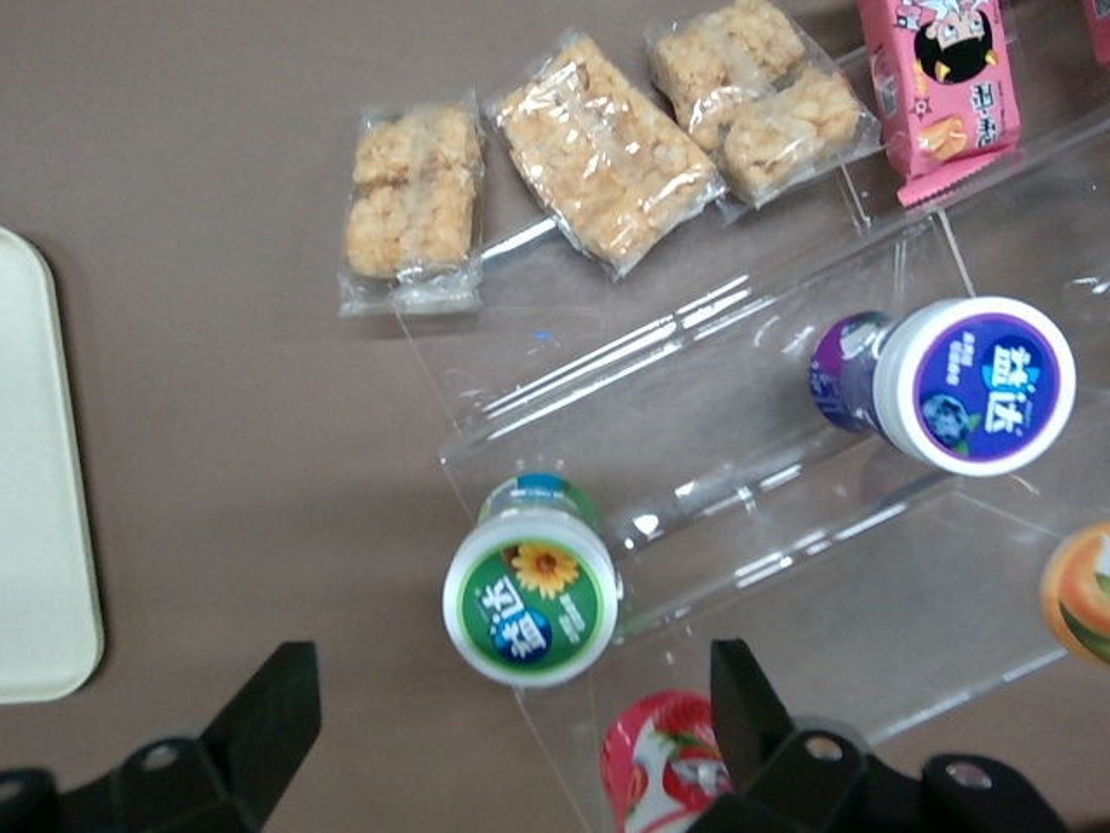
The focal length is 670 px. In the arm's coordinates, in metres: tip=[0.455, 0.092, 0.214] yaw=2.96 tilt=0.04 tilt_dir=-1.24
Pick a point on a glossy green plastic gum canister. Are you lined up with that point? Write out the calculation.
Glossy green plastic gum canister: pixel (531, 599)
Where the gripper would land: (534, 577)
Error right in the image ≈ -0.002 m
Error up in the image ≈ -0.007 m
Image right, in the arm's axes = (cos(yaw), sin(yaw)) = (cos(2.96), sin(2.96)) = (-0.984, 0.181)
Image up, in the arm's axes = (-sin(yaw), cos(yaw)) = (-0.181, -0.984)
Move = error right * image right + error up * image up = -0.002 * (-0.984, 0.181) + (-0.007) * (-0.181, -0.984) = (0.003, 0.007) m
New position = tip + move = (0.455, 0.092) + (0.003, 0.007) = (0.458, 0.099) m
Distance to move = sqrt(0.003^2 + 0.007^2) = 0.008 m
Lined up (within 0.02 m)? 0.008 < 0.02, so yes
